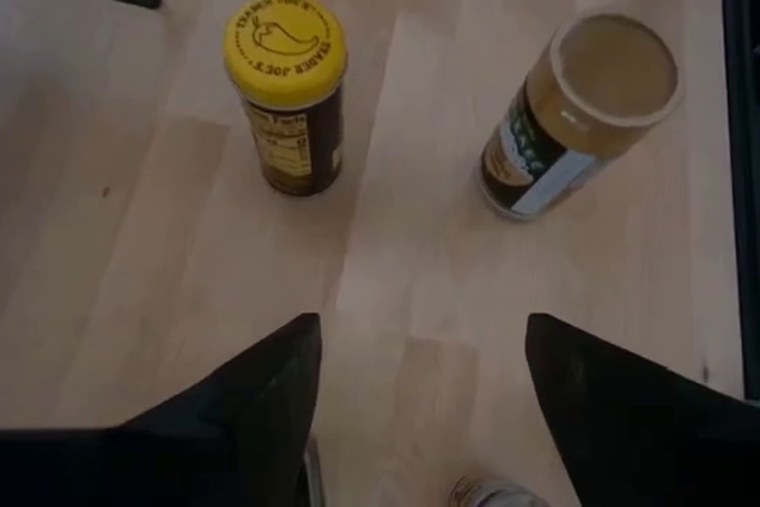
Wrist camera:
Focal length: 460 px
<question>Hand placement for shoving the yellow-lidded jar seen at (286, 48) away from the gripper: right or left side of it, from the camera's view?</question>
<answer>right</answer>
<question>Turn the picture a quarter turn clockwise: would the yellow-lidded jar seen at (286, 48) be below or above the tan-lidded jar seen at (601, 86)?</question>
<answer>above</answer>
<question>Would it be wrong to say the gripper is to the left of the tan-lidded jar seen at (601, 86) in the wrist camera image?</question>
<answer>no</answer>
